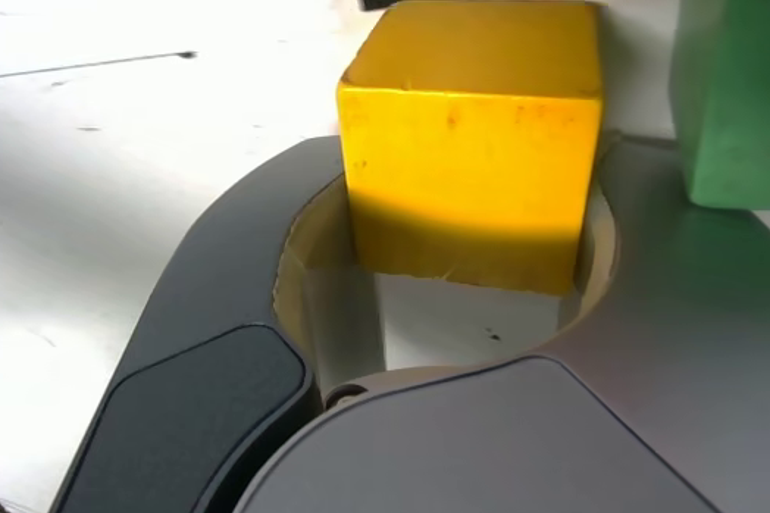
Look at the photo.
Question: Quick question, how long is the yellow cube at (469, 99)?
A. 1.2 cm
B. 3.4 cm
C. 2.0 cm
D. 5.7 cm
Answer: D

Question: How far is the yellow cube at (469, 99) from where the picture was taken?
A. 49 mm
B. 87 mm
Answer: B

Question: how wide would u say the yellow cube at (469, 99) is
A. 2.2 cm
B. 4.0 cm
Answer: B

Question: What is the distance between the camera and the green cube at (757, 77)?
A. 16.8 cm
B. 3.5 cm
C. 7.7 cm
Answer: C

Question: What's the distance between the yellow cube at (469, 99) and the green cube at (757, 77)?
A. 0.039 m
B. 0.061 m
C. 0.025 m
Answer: A

